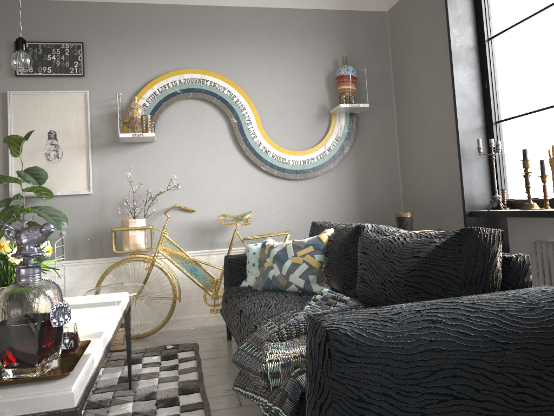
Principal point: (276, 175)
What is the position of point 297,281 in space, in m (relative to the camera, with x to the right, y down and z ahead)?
(0.12, 0.60, 2.68)

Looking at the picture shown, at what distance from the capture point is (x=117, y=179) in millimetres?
3747

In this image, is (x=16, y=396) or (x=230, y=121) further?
(x=230, y=121)

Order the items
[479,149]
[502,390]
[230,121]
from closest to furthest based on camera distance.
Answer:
[502,390] < [479,149] < [230,121]

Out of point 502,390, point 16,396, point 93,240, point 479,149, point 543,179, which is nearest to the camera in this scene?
point 16,396

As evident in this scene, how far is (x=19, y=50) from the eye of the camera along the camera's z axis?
1.81 metres

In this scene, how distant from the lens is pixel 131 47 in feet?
12.6

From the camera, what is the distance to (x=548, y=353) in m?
1.34

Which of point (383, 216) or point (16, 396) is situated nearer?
point (16, 396)

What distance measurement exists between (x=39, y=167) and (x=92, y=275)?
0.91 m

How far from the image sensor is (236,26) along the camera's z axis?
405 cm

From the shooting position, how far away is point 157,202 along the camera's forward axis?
3.80 m

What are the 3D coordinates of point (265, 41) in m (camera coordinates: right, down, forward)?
(-0.10, -1.14, 4.10)

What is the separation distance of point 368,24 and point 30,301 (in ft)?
12.6

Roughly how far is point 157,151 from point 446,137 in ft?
7.30

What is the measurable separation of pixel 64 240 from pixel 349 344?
3.01 m

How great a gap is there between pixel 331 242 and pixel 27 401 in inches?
74.2

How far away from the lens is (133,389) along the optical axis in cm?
245

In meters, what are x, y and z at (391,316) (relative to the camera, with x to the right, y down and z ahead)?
(0.32, 0.39, 1.32)

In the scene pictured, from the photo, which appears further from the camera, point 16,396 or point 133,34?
point 133,34

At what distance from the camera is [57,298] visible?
124 cm

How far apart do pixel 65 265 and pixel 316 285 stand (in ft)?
6.67

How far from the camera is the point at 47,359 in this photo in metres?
1.21
